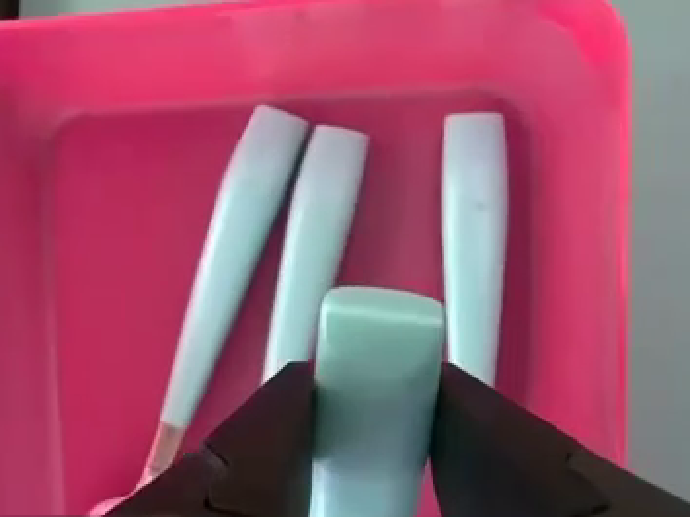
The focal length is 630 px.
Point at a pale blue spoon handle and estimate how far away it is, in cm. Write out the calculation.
Position in the image: (332, 168)
Edges: (284, 249), (339, 261)
Apparent span = √((339 − 284)² + (261 − 249)²) = 56 px
Actual span ≈ 1.7 cm
Distance = focal length × actual span / apparent span = 630 × 1.7 / 56 = 19.1 cm
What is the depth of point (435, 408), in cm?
9.5
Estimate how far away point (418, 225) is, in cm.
19.6
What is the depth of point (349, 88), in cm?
19.4
